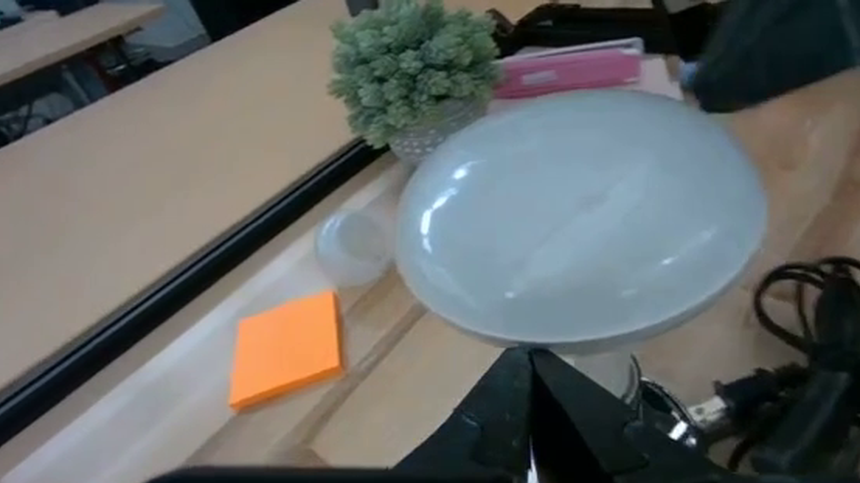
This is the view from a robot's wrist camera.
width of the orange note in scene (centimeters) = 7.5
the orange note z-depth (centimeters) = 33.9
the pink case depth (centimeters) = 49.7
